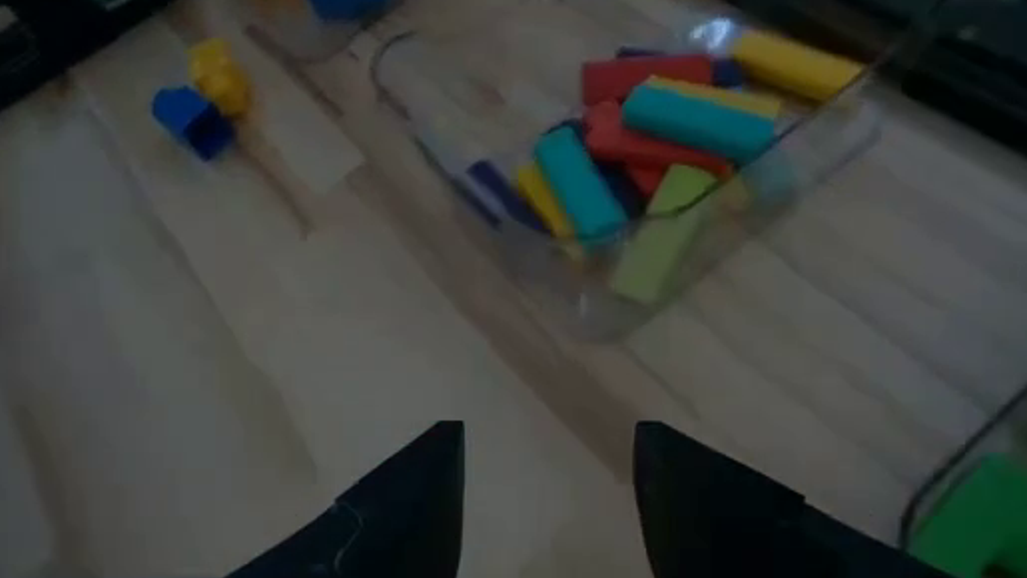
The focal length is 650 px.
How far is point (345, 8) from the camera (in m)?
0.495
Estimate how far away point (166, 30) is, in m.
0.560
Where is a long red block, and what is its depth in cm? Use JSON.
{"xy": [617, 144], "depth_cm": 35.4}
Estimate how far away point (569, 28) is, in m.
0.452
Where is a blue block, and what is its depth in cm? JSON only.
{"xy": [188, 114], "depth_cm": 44.7}
